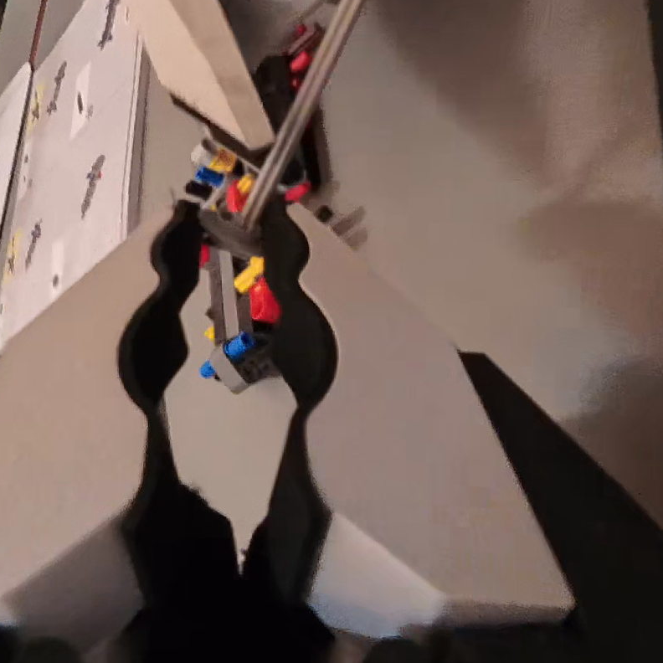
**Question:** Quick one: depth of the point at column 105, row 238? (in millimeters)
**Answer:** Roughly 336 mm from the viewpoint.

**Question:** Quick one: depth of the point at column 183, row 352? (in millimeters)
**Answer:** Roughly 108 mm from the viewpoint.

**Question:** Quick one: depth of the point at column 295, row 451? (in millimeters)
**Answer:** Roughly 80 mm from the viewpoint.

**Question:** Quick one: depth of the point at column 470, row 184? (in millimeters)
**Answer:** Roughly 179 mm from the viewpoint.

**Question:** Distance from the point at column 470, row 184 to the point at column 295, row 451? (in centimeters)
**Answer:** approx 11.9 cm

